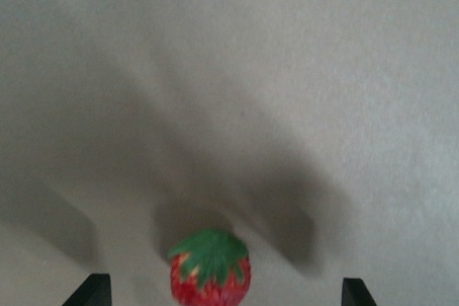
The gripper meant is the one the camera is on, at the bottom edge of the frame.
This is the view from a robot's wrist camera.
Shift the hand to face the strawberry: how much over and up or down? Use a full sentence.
In the wrist camera view, aligning the jaws with the strawberry takes a move of 4 mm to the left and 23 mm up.
